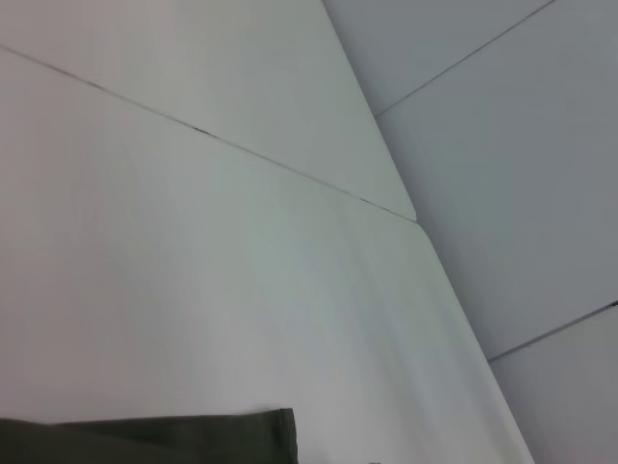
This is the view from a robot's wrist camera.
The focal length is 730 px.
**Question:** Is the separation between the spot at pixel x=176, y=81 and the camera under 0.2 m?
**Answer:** No.

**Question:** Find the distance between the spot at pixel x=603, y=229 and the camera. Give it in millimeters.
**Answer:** 866 mm.

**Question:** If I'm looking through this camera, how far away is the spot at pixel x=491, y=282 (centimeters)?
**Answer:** 92.4 cm.

